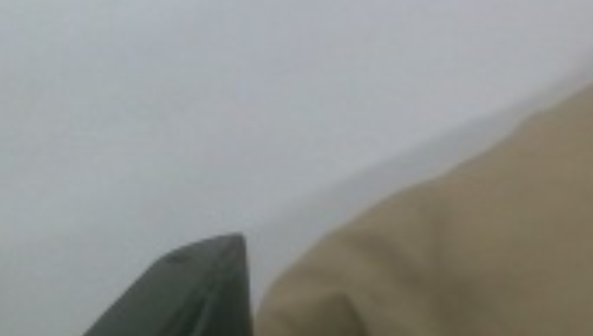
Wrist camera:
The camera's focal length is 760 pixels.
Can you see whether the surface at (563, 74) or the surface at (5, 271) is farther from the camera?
The surface at (563, 74), it's more distant.
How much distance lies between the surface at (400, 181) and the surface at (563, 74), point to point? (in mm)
About 57 mm apart.
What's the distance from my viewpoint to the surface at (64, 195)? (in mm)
Close to 174 mm.
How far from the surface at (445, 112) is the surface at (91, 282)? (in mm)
That's roughly 91 mm.
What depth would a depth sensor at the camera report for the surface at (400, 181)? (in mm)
Roughly 177 mm.
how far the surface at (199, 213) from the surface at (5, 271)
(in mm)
Close to 41 mm.
